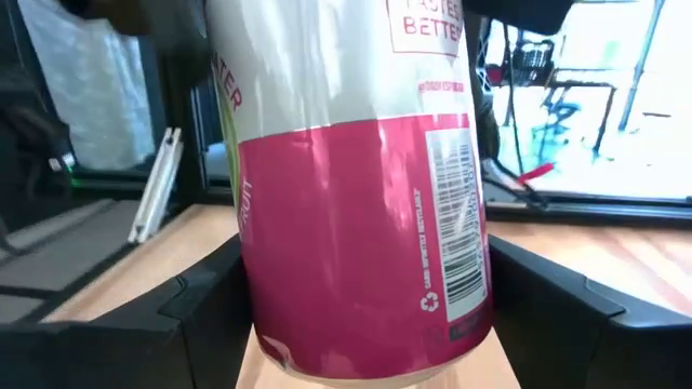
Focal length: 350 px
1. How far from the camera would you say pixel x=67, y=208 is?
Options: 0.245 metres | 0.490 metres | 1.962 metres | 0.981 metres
0.490 metres
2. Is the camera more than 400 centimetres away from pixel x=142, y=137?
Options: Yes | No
No
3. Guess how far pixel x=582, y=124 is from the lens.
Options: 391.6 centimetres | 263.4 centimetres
391.6 centimetres
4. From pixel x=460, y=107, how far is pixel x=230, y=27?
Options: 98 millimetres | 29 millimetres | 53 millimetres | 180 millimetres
53 millimetres
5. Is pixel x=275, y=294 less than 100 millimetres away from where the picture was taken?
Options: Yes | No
Yes
